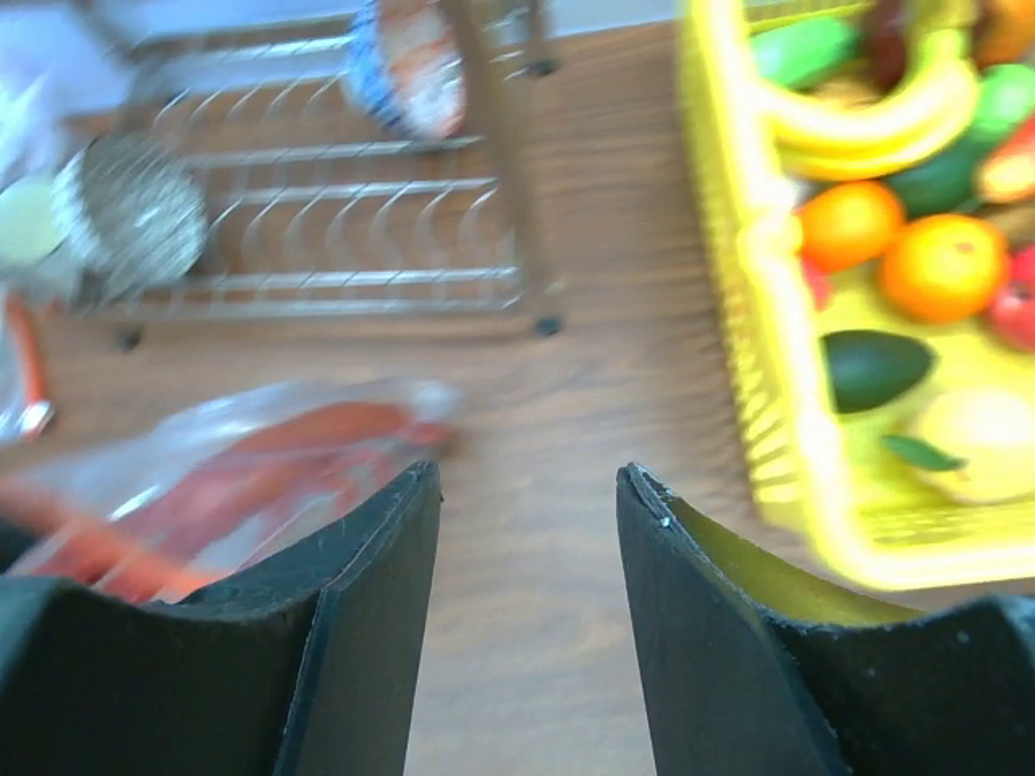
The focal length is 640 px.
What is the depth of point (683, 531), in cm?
10.0
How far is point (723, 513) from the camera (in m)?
0.474
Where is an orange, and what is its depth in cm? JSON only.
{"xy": [946, 265], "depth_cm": 42.4}
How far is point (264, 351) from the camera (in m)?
0.558
